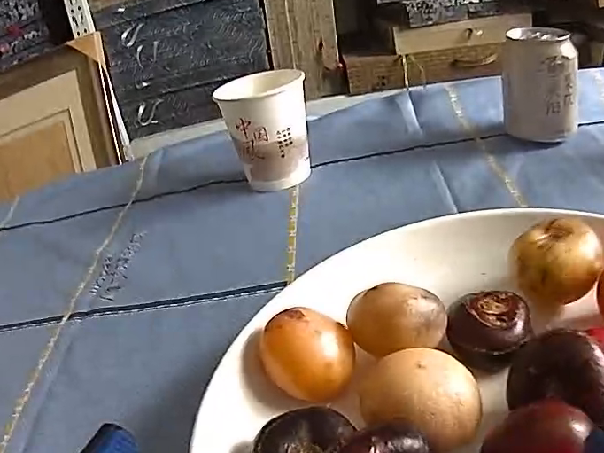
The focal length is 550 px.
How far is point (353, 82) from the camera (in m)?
1.24
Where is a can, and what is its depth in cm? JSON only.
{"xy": [541, 60], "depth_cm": 38.4}
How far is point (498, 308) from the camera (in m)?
0.23
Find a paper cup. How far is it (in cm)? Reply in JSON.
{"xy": [266, 116], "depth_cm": 38.6}
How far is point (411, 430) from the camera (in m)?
0.17
